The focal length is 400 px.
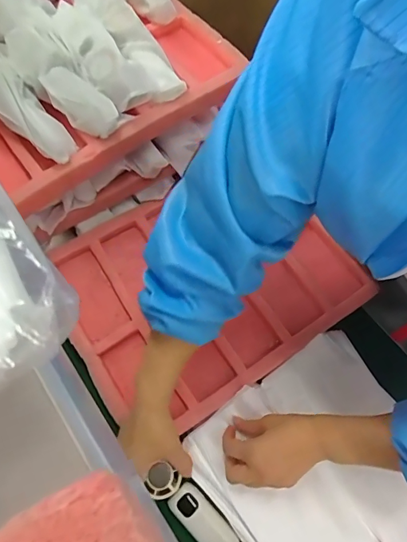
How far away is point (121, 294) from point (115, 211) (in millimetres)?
134

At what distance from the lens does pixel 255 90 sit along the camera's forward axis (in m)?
0.28

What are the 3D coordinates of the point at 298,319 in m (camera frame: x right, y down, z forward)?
(0.141, 0.073, 0.587)

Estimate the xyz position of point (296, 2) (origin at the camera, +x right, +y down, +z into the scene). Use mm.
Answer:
(55, -159, 242)

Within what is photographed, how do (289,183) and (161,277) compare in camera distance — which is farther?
(161,277)

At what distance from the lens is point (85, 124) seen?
50.2cm

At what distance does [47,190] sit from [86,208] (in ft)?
0.30

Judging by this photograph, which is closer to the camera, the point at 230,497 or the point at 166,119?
the point at 230,497

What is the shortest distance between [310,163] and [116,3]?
1.365 ft

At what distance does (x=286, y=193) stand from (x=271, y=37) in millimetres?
103

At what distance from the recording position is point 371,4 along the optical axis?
18.4 centimetres

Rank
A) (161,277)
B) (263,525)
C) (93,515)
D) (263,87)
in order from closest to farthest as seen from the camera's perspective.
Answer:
(93,515) → (263,87) → (161,277) → (263,525)

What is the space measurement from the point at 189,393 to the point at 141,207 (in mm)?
304

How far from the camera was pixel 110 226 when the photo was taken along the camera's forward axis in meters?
0.63

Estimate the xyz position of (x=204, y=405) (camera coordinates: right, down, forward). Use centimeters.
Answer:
(0.0, 18.7, 54.1)

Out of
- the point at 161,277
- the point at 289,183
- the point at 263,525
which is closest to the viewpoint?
the point at 289,183

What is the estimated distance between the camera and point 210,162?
0.36 metres

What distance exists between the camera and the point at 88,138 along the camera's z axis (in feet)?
1.69

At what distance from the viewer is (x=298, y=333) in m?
0.58

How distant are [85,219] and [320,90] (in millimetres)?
455

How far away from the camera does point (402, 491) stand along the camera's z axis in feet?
1.56

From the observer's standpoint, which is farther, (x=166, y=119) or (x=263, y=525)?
(x=166, y=119)

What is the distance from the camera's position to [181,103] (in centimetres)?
54.7
